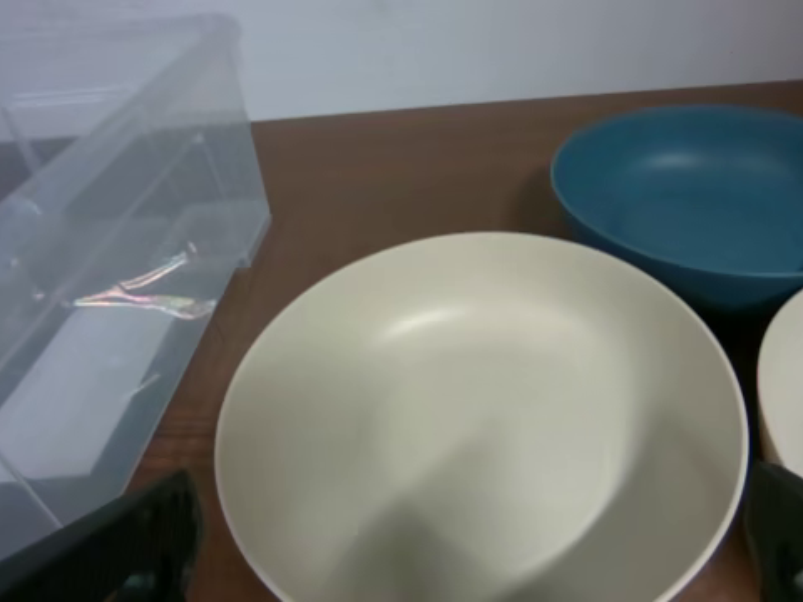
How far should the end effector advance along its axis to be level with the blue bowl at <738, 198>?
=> Approximately 30.9 cm.
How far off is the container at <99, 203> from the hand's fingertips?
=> It's 19.6 cm.
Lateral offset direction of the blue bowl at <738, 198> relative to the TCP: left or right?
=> Right!
